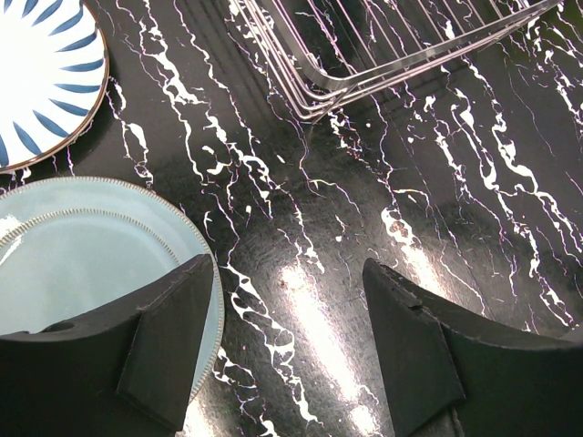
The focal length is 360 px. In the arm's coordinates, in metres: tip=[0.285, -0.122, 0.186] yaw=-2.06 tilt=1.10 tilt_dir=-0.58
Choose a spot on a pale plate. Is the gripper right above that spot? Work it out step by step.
Pale plate: at (81, 265)
Going straight down, the gripper lands at: (253, 287)
Offset right in the image ≈ -0.144 m
Offset up in the image ≈ 0.014 m
Image right, in the arm's axes = (cos(yaw), sin(yaw)) = (cos(-2.06), sin(-2.06)) = (-0.470, -0.883)
Image up, in the arm's axes = (-sin(yaw), cos(yaw)) = (0.883, -0.470)
Move = offset right × image right + offset up × image up = -0.144 × (-0.470, -0.883) + 0.014 × (0.883, -0.470) = (0.080, 0.121) m
Target = tip + move = (0.285, -0.122) + (0.080, 0.121) = (0.365, -0.001) m
Length of the move = √(0.080² + 0.121²) = 0.145 m
Lined up (within 0.02 m)? 0.145 ≥ 0.02, so no
